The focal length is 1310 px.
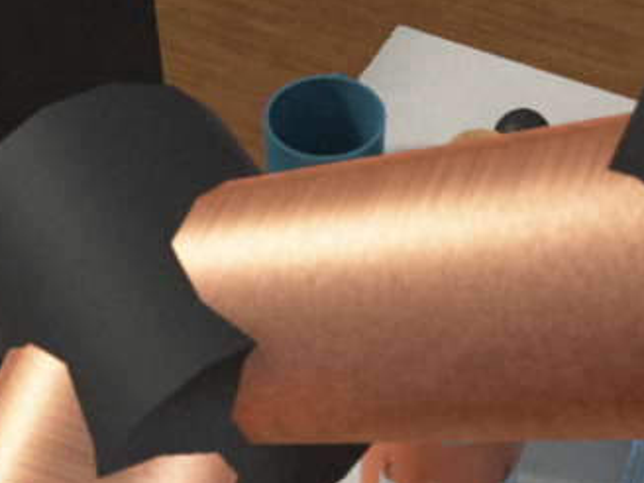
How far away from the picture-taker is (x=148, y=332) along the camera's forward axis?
12.43 inches

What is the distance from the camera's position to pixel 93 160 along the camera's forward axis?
0.350 meters

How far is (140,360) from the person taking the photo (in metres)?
0.313

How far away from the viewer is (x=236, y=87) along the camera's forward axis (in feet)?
8.017

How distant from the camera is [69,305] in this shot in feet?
1.080
